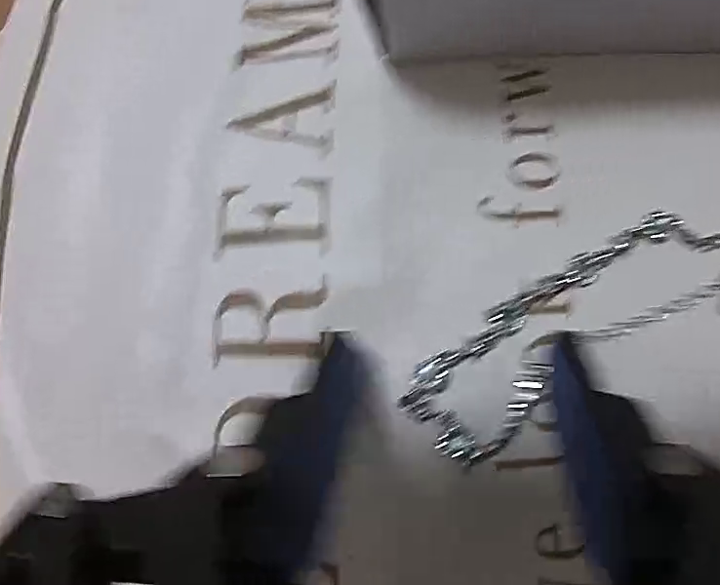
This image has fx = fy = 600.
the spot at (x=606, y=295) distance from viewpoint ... 127 mm
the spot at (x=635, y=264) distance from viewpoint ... 127 mm
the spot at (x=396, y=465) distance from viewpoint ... 127 mm
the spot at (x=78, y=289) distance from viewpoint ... 147 mm
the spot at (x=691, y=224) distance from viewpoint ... 127 mm
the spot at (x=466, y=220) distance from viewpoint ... 135 mm
